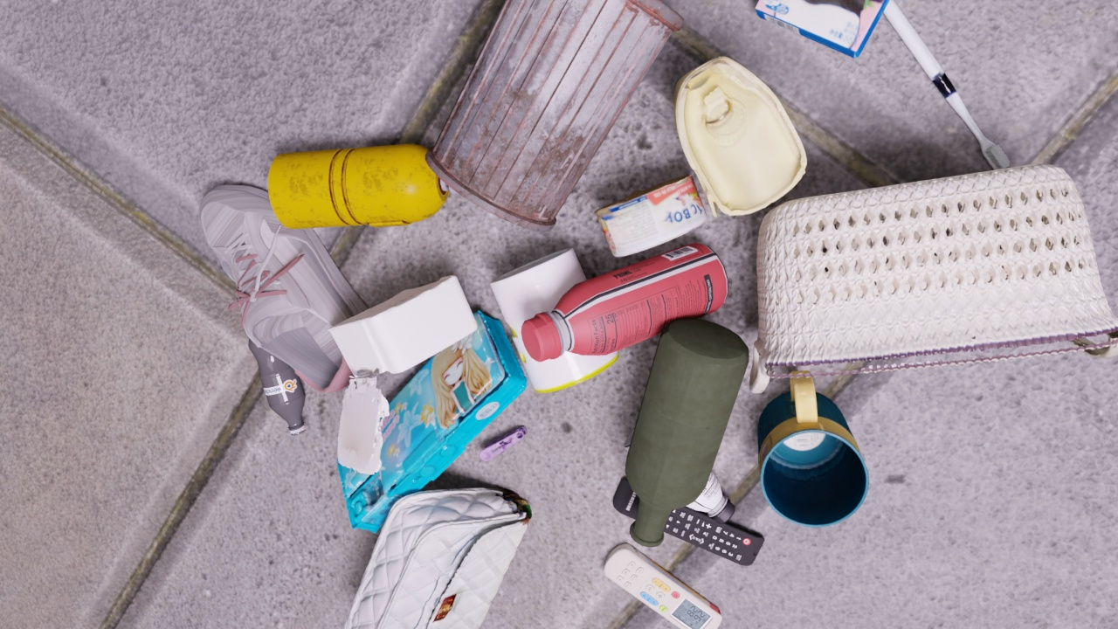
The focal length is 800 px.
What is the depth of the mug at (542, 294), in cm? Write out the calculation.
Opposite edges: (529, 263), (580, 383)
Real span ≈ 11.5 cm
Apparent span = √((580 - 529)² + (383 - 263)²) = 130 px
Distance from the camera = focal length × real span / apparent span = 800 × 11.5 / 130 = 70.8 cm
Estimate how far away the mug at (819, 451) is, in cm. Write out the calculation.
Opposite edges: (810, 377), (810, 526)
Real span ≈ 12.6 cm
Apparent span = 526 - 377 = 149 px
Distance from the camera = focal length × real span / apparent span = 800 × 12.6 / 149 = 67.7 cm
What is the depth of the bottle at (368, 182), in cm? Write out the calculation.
Opposite edges: (268, 194), (441, 182)
Real span ≈ 15.5 cm
Apparent span = √((441 - 268)² + (194 - 182)²) = 173 px
Distance from the camera = focal length × real span / apparent span = 800 × 15.5 / 173 = 71.7 cm
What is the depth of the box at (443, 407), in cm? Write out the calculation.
Opposite edges: (511, 339), (345, 507)
Real span ≈ 22.2 cm
Apparent span = √((511 - 345)² + (507 - 339)²) = 236 px
Distance from the camera = focal length × real span / apparent span = 800 × 22.2 / 236 = 75.3 cm
